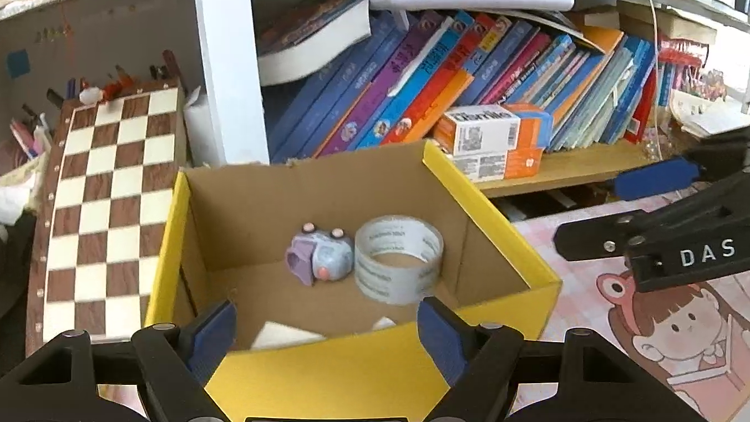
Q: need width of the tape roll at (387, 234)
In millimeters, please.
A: 77
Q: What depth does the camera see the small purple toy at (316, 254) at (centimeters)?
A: 37.9
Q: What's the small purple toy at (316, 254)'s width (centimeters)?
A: 6.3
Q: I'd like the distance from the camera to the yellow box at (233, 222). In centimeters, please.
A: 38.9
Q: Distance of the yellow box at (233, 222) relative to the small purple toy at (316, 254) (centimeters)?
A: 8.6
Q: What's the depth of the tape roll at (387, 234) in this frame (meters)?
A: 0.418
